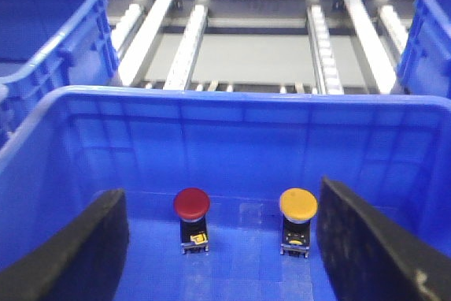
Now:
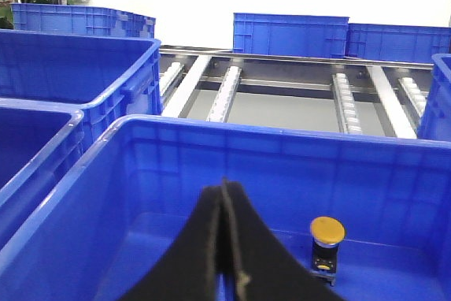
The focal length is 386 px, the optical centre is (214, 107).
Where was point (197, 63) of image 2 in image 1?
[157, 5]
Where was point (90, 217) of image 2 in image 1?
[22, 217]
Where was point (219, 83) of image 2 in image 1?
[183, 27]
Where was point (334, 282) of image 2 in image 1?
[307, 254]
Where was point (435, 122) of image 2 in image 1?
[417, 61]
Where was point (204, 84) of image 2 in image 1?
[167, 29]
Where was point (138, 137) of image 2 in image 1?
[78, 112]
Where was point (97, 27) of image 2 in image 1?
out of view
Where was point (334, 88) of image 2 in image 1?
[309, 24]
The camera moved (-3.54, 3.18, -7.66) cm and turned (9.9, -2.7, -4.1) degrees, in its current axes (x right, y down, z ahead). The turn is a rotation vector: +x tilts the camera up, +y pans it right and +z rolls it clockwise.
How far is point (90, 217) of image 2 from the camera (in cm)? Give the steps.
Same point in image 1: (22, 217)
Lens distortion: small
Without the rotation = (22, 217) rotated by (-9.9, 2.7, 4.1) degrees = (23, 276)
Parallax in x = 23 - 90 = -67 px
Pixels from centre = 23 - 214 = -191 px
Depth = (focal length × move right - pixels from centre × move ahead) / parallax = (386 × (-3.54) - (-191) × (-7.66)) / (-67) = (-1366.44 - 1463.06) / (-67) = -2829.5 / (-67) = 42.2 cm
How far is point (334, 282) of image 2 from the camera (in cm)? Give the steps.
Same point in image 1: (307, 254)
Lens distortion: small
Without the rotation = (307, 254) rotated by (-9.9, 2.7, 4.1) degrees = (321, 347)
Parallax in y = 347 - 282 = 65 px
Pixels from centre = 347 - 107 = 240 px
Depth = (focal length × move down - pixels from centre × move ahead) / parallax = (386 × 3.18 - 240 × (-7.66)) / 65 = (1227.48 - (-1838.4)) / 65 = 3065.88 / 65 = 47.2 cm
